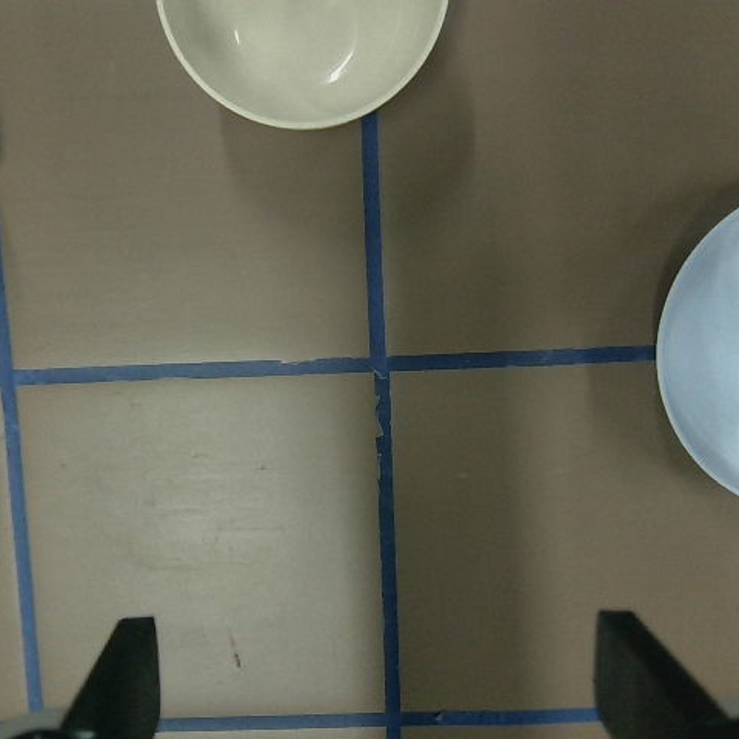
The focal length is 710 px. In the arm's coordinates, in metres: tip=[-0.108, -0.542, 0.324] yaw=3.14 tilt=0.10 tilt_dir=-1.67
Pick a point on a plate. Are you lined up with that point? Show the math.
Plate: at (732, 331)
Where the gripper would land: (334, 452)
Offset right in the image ≈ 0.274 m
Offset up in the image ≈ 0.076 m
Image right, in the arm's axes = (cos(yaw), sin(yaw)) = (cos(3.14), sin(3.14)) = (-1.000, 0.002)
Image up, in the arm's axes = (-sin(yaw), cos(yaw)) = (-0.002, -1.000)
Move = offset right × image right + offset up × image up = 0.274 × (-1.000, 0.002) + 0.076 × (-0.002, -1.000) = (-0.274, -0.075) m
Goal = tip + move = (-0.108, -0.542) + (-0.274, -0.075) = (-0.382, -0.617) m
Length of the move = √((-0.274)² + (-0.075)²) = 0.284 m
Lined up (within 0.02 m)? 0.284 ≥ 0.02, so no
